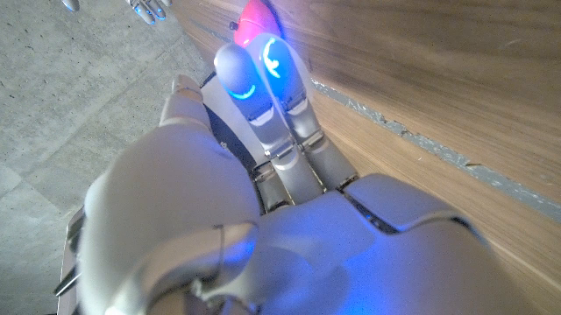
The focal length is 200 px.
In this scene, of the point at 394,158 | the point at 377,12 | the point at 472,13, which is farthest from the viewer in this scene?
the point at 394,158

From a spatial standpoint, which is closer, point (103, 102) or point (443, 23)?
point (443, 23)

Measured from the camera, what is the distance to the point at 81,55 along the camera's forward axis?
28.35 inches

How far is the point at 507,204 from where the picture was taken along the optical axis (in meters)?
0.179

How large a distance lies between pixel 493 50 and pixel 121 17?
41.63 inches

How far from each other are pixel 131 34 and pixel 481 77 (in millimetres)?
1060

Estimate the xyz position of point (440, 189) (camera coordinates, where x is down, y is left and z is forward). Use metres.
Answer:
(0.030, -0.198, 0.237)

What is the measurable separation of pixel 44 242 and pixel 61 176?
0.325 meters

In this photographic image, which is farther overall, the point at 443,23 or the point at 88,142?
the point at 88,142

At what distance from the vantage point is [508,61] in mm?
116

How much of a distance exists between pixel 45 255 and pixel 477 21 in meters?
1.522

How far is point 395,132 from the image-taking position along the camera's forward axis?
232mm

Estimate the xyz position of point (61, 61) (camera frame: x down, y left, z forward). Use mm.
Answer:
(-327, 759, 696)

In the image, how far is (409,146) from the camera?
0.228 metres

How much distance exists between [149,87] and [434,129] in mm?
1063

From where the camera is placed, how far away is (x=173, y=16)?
0.856 meters

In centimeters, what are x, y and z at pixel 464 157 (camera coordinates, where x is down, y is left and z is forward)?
(-0.4, -17.4, 18.2)

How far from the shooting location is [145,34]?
32.20 inches

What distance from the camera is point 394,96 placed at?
0.198 meters

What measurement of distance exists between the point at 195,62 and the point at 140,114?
34.8 cm

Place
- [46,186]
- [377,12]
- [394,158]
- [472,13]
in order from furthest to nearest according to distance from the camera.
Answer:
1. [46,186]
2. [394,158]
3. [377,12]
4. [472,13]

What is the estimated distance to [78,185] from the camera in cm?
87.8

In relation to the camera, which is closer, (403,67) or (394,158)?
(403,67)
